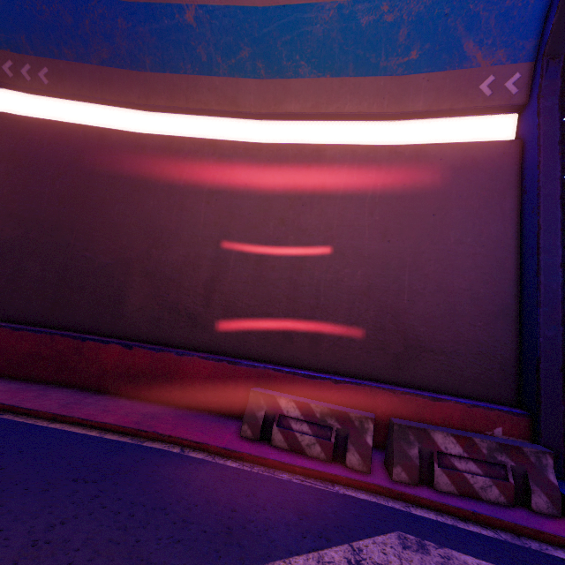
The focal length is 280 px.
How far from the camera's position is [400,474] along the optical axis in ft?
15.4

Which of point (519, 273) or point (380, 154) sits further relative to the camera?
point (380, 154)

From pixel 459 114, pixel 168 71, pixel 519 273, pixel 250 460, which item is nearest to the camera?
pixel 250 460

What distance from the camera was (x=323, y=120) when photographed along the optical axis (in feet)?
27.8

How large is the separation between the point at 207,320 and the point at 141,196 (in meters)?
4.33

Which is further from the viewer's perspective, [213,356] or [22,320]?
[22,320]

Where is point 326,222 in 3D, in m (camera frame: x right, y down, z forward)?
(1.20, -1.66, 7.76)

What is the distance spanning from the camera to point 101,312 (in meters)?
8.02

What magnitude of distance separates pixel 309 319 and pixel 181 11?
8.97 m

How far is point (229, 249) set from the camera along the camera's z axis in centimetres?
806

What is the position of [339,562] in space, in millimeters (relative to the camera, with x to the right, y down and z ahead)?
(607, 2988, 3012)

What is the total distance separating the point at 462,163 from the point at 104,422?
9969 millimetres

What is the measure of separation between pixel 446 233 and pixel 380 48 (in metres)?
5.11

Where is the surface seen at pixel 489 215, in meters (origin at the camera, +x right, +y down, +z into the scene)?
(5.02, -1.62, 6.85)

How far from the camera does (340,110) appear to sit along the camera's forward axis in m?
7.93

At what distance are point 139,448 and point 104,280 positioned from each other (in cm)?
520

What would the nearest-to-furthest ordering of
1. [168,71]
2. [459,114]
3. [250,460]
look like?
[250,460], [459,114], [168,71]

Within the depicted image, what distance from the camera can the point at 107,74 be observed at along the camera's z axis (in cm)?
857

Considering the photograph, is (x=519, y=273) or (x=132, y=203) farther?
(x=132, y=203)

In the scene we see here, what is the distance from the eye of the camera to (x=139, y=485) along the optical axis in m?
3.84

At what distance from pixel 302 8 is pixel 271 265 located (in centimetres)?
656

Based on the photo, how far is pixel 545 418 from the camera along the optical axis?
5.23m

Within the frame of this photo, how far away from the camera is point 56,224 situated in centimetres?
840
